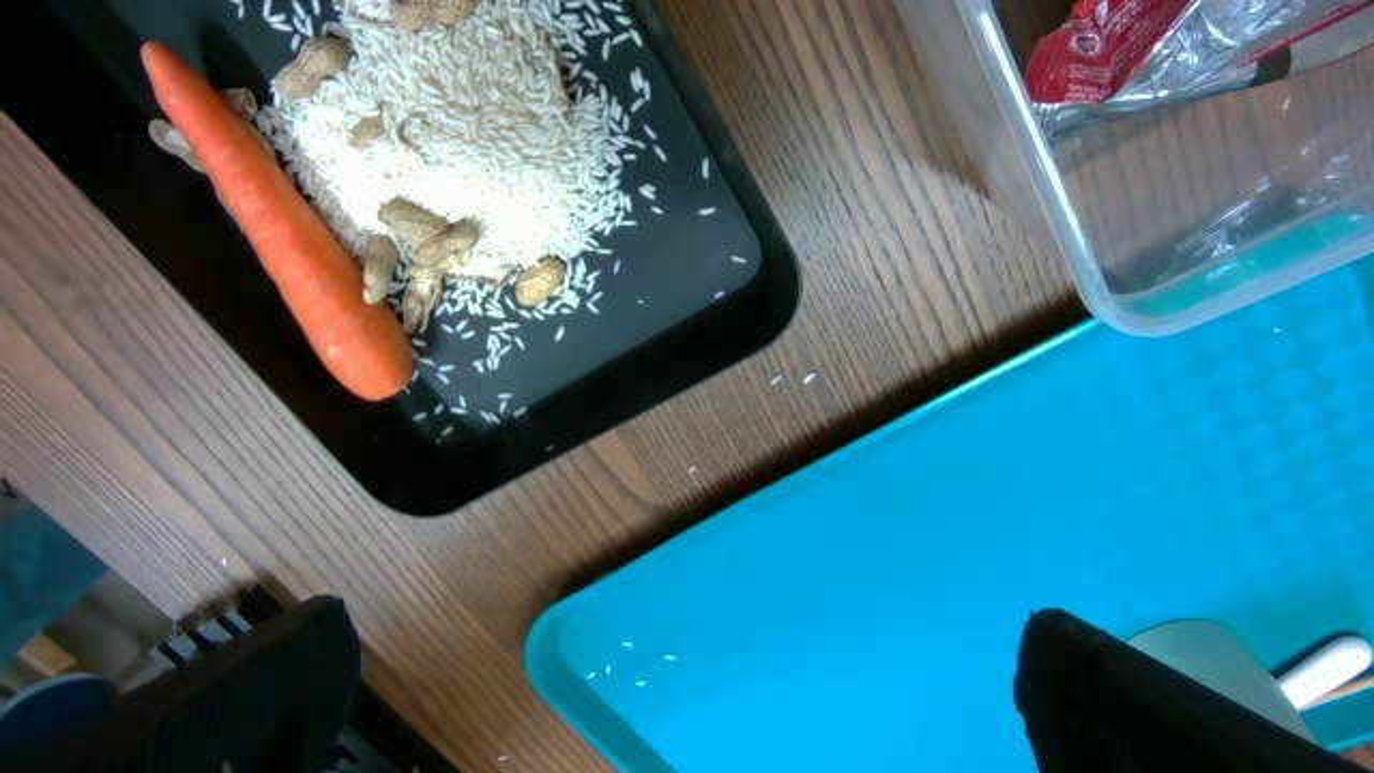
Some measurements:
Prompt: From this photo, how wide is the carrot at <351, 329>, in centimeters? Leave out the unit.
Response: 2.3

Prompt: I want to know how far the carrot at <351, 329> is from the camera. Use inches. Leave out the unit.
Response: 10.0

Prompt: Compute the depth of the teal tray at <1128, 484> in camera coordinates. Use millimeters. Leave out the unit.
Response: 311

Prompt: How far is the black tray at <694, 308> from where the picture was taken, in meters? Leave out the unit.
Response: 0.278

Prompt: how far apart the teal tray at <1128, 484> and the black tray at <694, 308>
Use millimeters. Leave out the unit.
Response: 212

